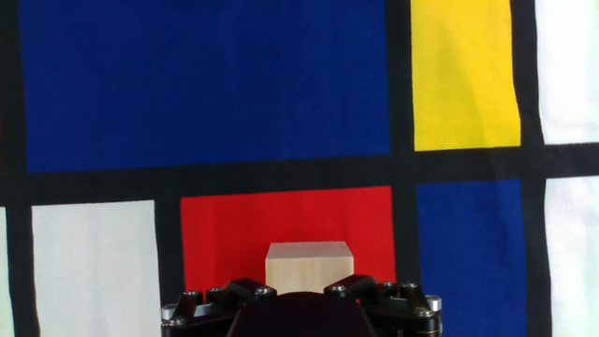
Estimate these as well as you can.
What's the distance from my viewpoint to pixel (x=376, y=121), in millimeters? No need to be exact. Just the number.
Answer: 347
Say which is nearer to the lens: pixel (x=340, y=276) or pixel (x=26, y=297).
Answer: pixel (x=340, y=276)
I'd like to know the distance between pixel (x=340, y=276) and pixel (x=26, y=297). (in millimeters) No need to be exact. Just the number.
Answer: 256
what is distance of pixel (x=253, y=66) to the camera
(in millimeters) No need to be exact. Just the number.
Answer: 345
